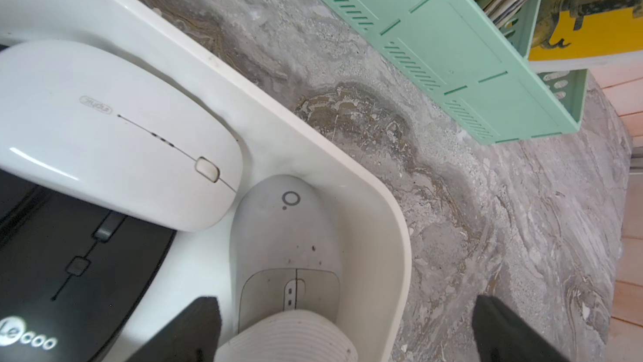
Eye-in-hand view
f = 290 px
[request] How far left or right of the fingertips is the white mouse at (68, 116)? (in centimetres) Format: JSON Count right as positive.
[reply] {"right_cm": -11.3}
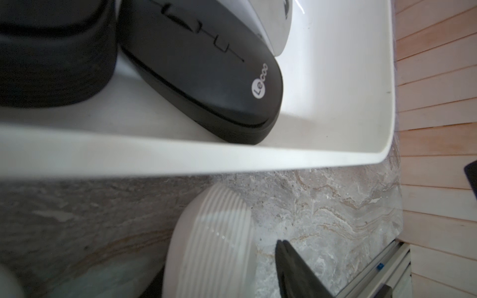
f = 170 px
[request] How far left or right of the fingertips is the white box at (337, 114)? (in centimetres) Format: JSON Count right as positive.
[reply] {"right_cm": 8.7}
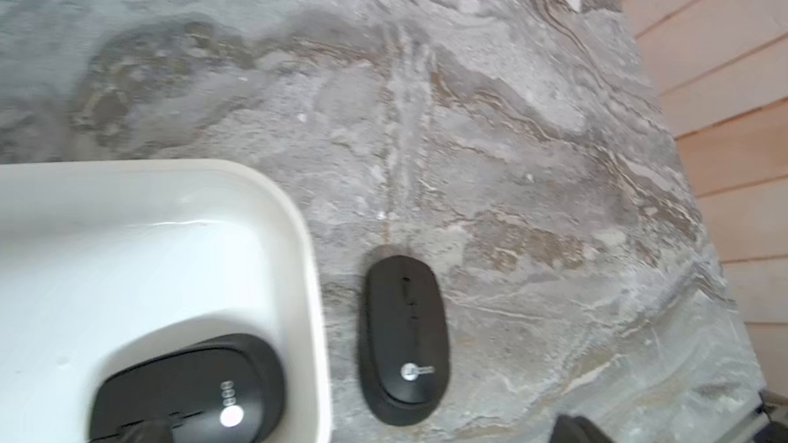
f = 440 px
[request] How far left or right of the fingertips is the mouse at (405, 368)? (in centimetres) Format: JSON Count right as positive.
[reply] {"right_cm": 2.7}
